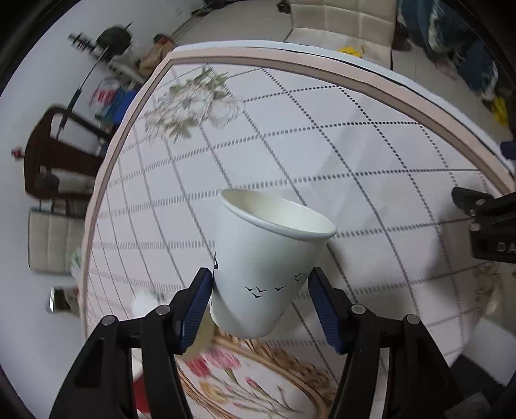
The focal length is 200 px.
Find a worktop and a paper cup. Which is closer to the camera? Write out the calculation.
Worktop: at (322, 155), depth ≈ 18.4 cm
Paper cup: at (268, 267), depth ≈ 8.6 cm
Comparison: 8.6 < 18.4
Answer: paper cup
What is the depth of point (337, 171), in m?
0.18
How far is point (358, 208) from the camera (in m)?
0.17
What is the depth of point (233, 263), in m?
0.09
